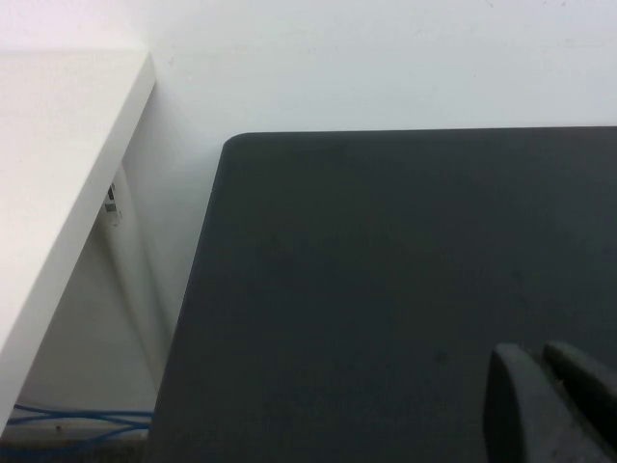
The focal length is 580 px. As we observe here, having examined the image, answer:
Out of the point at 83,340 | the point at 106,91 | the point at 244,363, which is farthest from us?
the point at 83,340

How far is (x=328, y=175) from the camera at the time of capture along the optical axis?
1.904ft

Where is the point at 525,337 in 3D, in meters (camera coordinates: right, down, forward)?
(0.151, 0.071, 0.415)

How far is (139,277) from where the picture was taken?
706 millimetres

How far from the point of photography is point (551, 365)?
0.335ft

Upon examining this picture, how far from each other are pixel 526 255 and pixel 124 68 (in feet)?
1.38

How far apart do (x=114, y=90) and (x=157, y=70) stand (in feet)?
0.20

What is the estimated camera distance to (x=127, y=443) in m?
0.95

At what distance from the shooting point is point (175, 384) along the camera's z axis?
0.39 meters

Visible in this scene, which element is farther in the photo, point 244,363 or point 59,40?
point 59,40

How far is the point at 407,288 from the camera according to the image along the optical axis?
454 mm

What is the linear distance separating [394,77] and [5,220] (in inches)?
15.34

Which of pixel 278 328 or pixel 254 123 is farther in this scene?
pixel 254 123

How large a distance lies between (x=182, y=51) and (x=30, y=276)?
302mm

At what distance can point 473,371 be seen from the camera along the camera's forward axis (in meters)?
0.39

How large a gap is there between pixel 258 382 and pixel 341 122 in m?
0.34

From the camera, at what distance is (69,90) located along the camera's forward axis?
1.832 feet

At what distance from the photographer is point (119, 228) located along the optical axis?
25.43 inches

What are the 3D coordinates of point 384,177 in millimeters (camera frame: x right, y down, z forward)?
(72, -59, 576)

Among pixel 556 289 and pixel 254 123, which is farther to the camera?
pixel 254 123

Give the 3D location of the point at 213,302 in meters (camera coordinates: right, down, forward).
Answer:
(-0.074, 0.050, 0.445)

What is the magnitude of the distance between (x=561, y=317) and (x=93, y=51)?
1.658 feet

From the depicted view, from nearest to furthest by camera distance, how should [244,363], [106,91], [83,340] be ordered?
[244,363]
[106,91]
[83,340]
